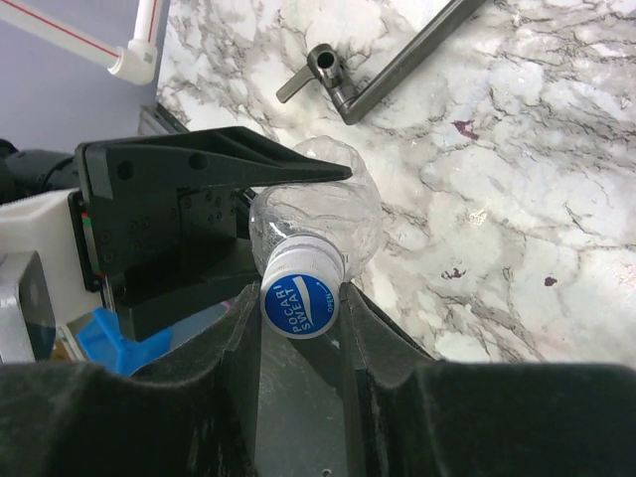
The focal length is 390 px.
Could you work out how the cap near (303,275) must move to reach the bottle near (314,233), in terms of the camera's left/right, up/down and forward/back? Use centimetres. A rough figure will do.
right 0 / up 1 / forward 4
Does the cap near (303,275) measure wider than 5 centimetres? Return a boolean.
False
